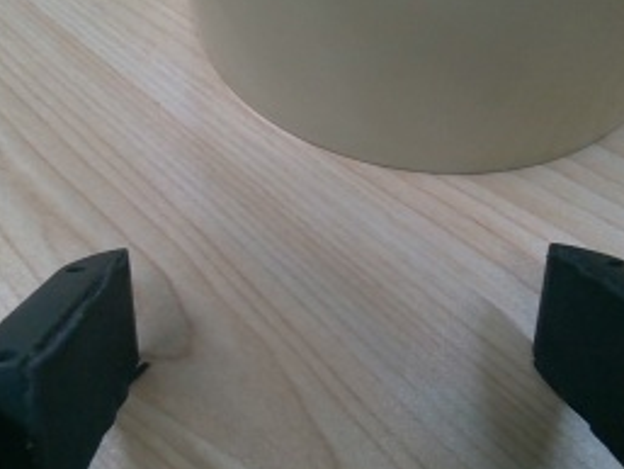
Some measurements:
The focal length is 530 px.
Q1. Work out how far pixel x=426, y=280 is from the camera's viewpoint. Answer in inches.
A1. around 4.4in

Q2. What's the depth of pixel x=117, y=261 in this frame? Answer in inches.
A2. around 3.2in

Q3. Compute the norm of the vector from pixel x=472, y=117 to pixel x=426, y=280. Answer in inches.
A3. around 1.4in

Q4. Now find how far pixel x=231, y=428 is from pixel x=217, y=142. Answer in inches.
A4. around 2.6in

Q5. Guess how far pixel x=472, y=117 is from the lens. Answer in inches.
A5. around 4.2in

Q6. I want the one farther from the camera, pixel x=95, y=122 or pixel x=231, y=428.
A6. pixel x=95, y=122

